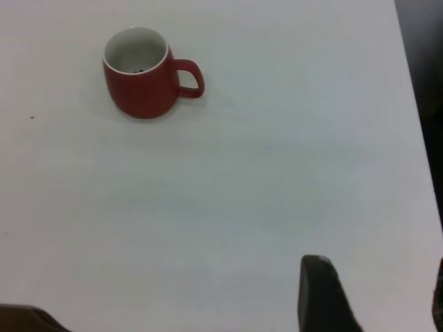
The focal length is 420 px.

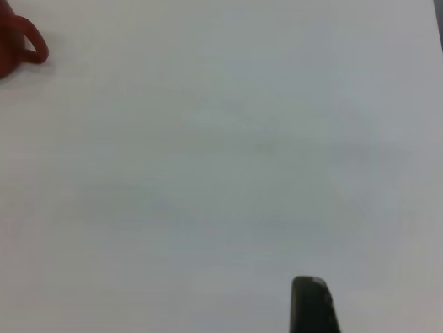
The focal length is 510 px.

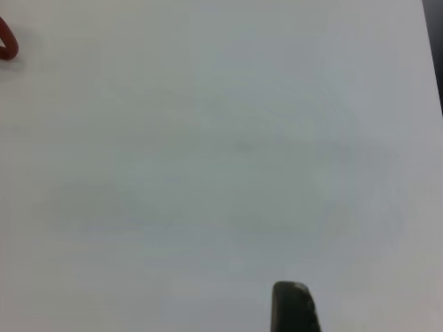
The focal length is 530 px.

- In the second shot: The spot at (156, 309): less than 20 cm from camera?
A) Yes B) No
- B
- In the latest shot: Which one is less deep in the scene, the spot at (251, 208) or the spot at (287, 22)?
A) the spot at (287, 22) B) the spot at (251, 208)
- B
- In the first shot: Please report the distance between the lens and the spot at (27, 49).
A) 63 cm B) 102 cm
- A
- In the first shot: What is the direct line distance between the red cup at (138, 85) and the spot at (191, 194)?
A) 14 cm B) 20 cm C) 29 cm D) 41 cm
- A
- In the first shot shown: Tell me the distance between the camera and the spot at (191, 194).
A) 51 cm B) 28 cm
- A
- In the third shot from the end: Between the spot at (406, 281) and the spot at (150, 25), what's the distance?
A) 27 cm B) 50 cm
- B
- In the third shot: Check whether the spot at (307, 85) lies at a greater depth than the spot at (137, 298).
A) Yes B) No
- A
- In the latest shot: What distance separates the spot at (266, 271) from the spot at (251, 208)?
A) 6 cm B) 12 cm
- A
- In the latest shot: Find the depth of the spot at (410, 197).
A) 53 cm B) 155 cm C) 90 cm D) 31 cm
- A
